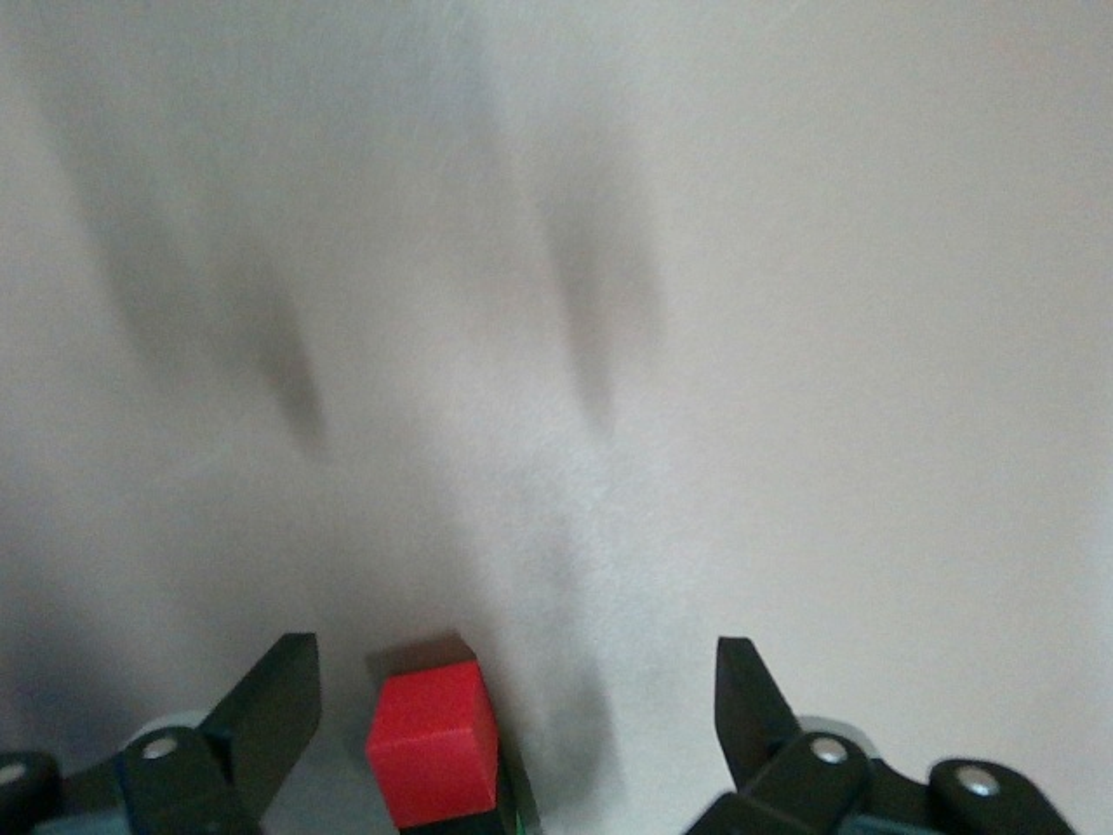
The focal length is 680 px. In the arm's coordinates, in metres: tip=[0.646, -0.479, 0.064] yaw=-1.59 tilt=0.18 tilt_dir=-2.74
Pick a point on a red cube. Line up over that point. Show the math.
Red cube: at (435, 734)
Going straight down, the gripper lands at: (516, 564)
Error right in the picture: about -0.025 m
Error up in the picture: about -0.035 m
Picture right, in the arm's axes = (cos(yaw), sin(yaw)) = (cos(-1.59), sin(-1.59)) = (-0.019, -1.000)
Picture up, in the arm's axes = (-sin(yaw), cos(yaw)) = (1.000, -0.019)
Move = error right * picture right + error up * picture up = -0.025 * (-0.019, -1.000) + (-0.035) * (1.000, -0.019) = (-0.035, 0.026) m
Target = tip + move = (0.646, -0.479) + (-0.035, 0.026) = (0.611, -0.453) m
Distance to move = sqrt((-0.035)^2 + 0.026^2) = 0.044 m
Already lined up (within 0.02 m)? 0.044 >= 0.02, so no
